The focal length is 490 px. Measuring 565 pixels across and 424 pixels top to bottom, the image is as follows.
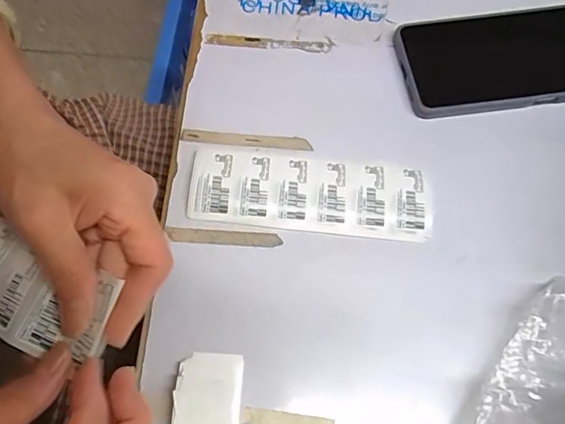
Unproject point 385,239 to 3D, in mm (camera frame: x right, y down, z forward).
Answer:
(66, 17, 326)

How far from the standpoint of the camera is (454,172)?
0.44m

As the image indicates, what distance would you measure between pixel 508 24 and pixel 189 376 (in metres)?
0.34

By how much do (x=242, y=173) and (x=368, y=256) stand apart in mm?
99

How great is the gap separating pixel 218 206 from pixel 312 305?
0.09 meters

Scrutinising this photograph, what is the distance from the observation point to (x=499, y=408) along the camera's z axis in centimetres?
27.8

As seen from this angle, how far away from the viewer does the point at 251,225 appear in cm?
32.1

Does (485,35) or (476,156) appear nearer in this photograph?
(485,35)

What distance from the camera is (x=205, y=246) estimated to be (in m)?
0.32

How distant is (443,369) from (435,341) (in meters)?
0.02

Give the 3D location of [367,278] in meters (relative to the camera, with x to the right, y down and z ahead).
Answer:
(0.053, 0.042, 0.321)

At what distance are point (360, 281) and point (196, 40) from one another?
8.58 inches

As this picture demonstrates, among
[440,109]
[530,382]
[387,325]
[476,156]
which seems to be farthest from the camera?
[476,156]

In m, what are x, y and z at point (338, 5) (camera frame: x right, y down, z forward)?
(0.044, -0.165, 0.381)

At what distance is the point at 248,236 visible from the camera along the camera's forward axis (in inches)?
12.62

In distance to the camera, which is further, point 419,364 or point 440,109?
point 440,109

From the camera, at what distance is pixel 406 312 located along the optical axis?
317 mm

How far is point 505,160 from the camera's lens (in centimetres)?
42.6

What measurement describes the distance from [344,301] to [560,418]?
125 millimetres

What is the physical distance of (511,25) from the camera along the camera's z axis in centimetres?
38.0

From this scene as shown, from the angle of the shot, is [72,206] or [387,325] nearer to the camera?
[72,206]

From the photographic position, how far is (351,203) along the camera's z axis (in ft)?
1.06

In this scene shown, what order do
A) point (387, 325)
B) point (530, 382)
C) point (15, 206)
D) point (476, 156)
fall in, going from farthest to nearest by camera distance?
point (476, 156), point (387, 325), point (530, 382), point (15, 206)
